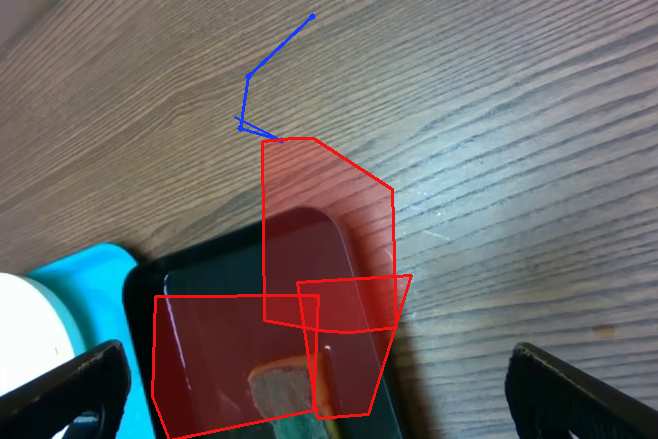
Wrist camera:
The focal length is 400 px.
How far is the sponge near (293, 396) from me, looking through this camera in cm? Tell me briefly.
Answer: The depth at the sponge near (293, 396) is 25.6 cm.
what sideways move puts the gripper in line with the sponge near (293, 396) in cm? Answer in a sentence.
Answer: Compared with the fingertips, the sponge near (293, 396) sits off to the side by 1.5 cm to the left.
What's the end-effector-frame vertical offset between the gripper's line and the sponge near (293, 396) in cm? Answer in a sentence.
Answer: To bring the jaws onto the sponge near (293, 396) vertically in the wrist view, the gripper should travel 14.0 cm down.
